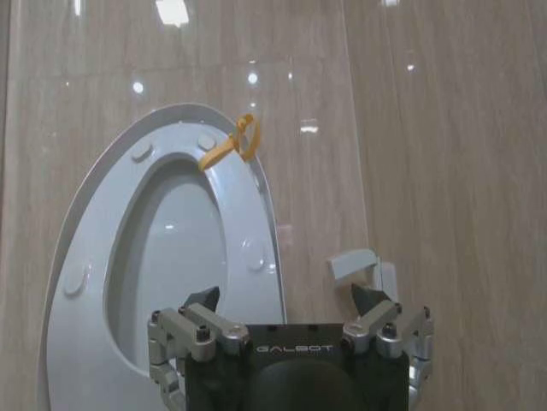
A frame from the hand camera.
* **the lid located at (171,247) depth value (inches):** 21
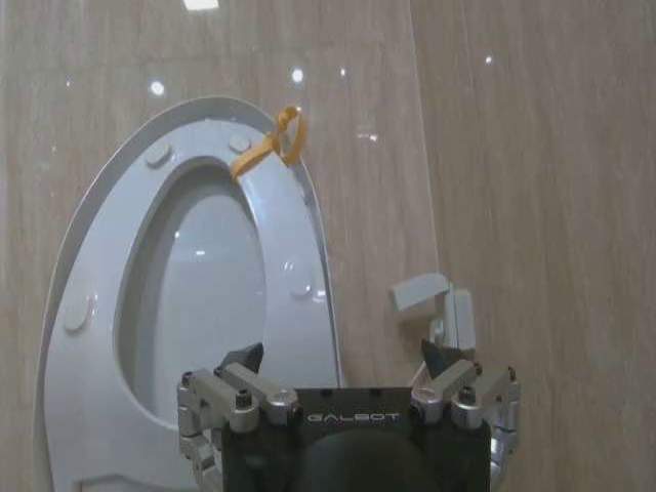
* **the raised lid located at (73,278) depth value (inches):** 18
